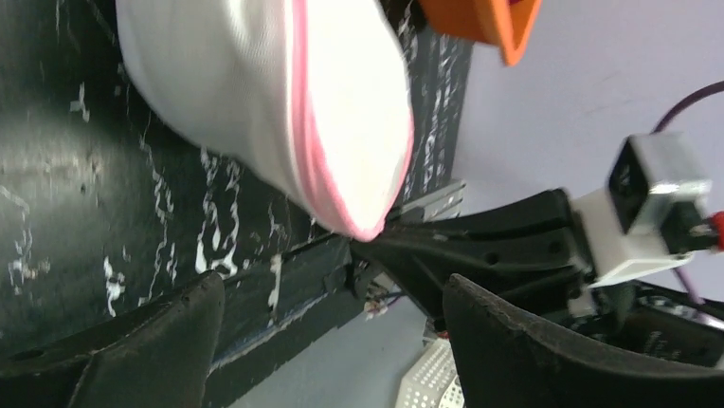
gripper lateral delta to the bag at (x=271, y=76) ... 20 millimetres to the left
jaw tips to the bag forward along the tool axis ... 43 millimetres
